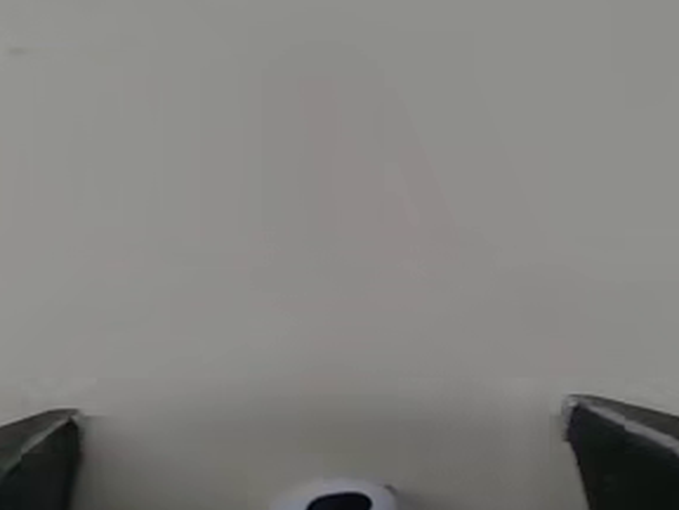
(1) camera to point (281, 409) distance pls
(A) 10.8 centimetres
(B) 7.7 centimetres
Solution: A
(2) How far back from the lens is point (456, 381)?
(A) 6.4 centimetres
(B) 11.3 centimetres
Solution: B
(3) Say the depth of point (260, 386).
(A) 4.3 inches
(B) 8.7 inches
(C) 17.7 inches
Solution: A
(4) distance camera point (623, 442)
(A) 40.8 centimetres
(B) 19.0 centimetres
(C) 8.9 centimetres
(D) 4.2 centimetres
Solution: C
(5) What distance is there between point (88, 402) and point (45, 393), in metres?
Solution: 0.005 metres
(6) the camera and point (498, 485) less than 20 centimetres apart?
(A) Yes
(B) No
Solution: A
